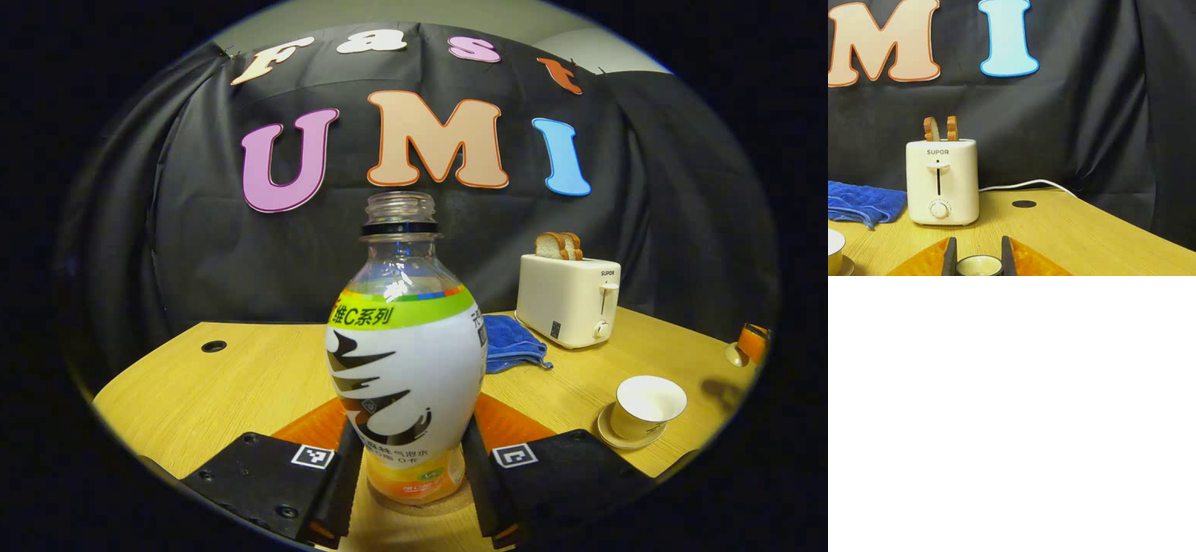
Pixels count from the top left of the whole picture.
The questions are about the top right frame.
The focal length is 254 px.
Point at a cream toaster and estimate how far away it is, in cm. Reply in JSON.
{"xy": [943, 181], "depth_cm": 42.6}
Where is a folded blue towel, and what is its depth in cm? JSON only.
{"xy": [836, 199], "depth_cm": 46.2}
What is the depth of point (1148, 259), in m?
0.235
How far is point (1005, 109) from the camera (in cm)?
72.1
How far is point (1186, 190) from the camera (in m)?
0.487
